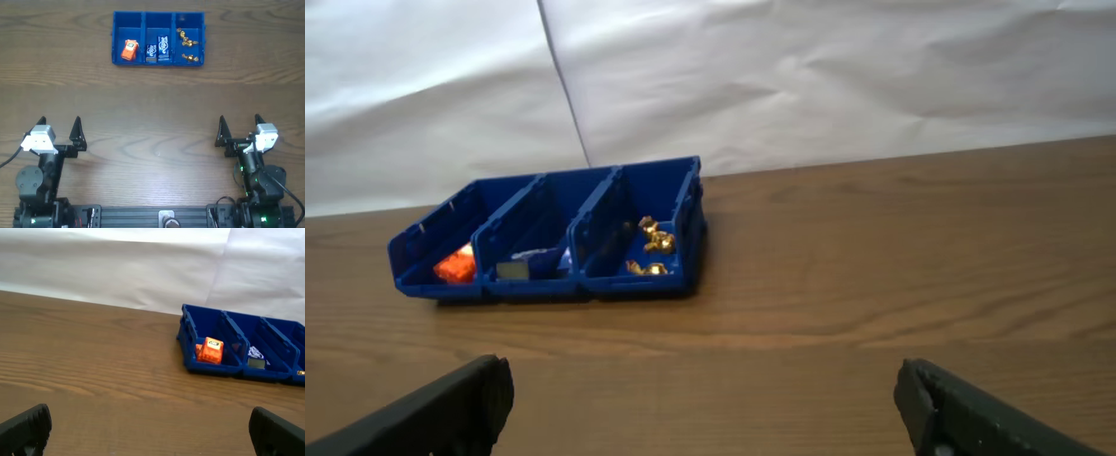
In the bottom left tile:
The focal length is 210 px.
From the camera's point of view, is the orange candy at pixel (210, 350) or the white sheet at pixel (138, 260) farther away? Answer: The white sheet
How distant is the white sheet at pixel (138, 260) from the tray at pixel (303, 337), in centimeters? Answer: 43.9cm
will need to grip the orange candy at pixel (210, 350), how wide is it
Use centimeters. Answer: 4.0cm
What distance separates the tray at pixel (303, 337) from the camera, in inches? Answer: 18.7in
